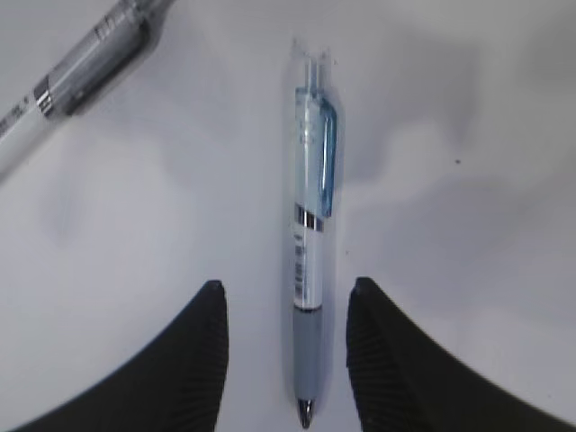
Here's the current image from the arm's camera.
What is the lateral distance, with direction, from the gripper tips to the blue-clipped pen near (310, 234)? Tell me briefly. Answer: Best guess: 1.1 centimetres right.
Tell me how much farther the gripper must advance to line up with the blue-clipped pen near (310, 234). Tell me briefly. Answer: About 5.3 centimetres along the axis.
